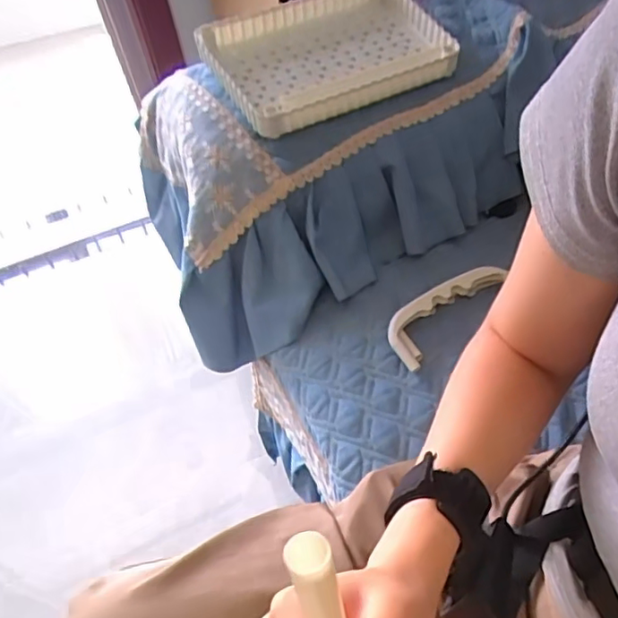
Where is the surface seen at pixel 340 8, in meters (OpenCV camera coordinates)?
(0.049, -0.425, 0.881)

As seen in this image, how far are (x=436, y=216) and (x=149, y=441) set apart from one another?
2.815 feet

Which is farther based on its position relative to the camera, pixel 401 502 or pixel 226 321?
pixel 226 321

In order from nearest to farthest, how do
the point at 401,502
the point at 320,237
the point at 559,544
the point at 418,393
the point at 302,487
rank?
the point at 401,502
the point at 559,544
the point at 418,393
the point at 320,237
the point at 302,487

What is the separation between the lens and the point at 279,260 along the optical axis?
73.2 cm

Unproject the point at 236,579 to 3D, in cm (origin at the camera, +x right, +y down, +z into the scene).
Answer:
(-5.2, 19.7, 42.1)

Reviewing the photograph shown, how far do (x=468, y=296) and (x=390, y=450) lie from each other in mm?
234

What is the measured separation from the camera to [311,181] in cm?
74.3

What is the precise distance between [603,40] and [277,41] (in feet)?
2.193

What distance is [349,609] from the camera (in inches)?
9.12

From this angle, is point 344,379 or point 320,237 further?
point 320,237

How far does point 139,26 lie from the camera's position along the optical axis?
1.510 metres

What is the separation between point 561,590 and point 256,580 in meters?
0.213

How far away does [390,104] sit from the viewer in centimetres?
76.3

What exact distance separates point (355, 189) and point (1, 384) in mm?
1327

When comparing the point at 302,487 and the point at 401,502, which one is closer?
the point at 401,502

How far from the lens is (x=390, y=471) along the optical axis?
0.488m

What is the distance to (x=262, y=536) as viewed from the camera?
459 millimetres

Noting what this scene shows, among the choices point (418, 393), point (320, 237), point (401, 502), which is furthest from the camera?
point (320, 237)

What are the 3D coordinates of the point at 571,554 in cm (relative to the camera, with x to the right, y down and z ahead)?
(17.5, 16.4, 36.6)

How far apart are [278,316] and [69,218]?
1650mm

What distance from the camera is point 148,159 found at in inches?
36.15

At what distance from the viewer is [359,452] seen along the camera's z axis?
0.617m
